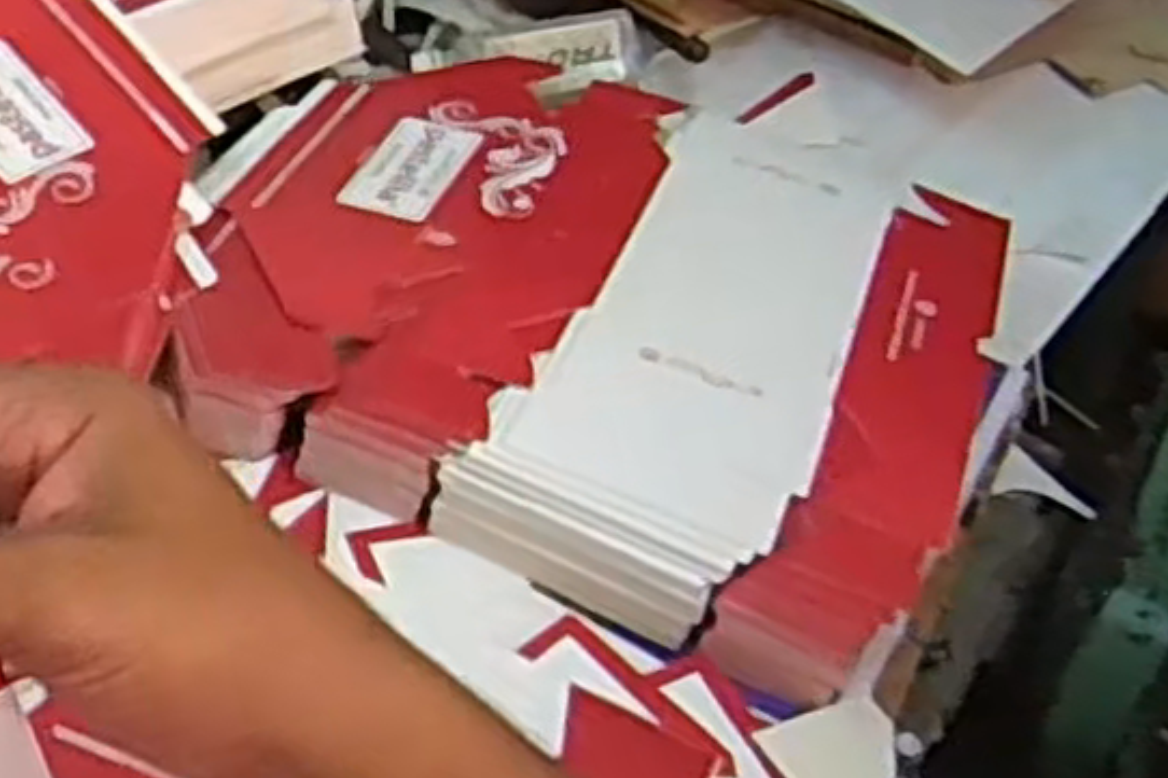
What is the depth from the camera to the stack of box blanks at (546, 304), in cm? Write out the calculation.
Edges: (202, 230), (964, 499)
Real span parallel to the image plane ≈ 40.5 cm
Span in pixels = √((964 - 202)² + (499 - 230)²) = 808 px
Focal length ≈ 1490 px
Distance = focal length · real span / span in pixels = 1490 · 40.5 / 808 = 74.7 cm
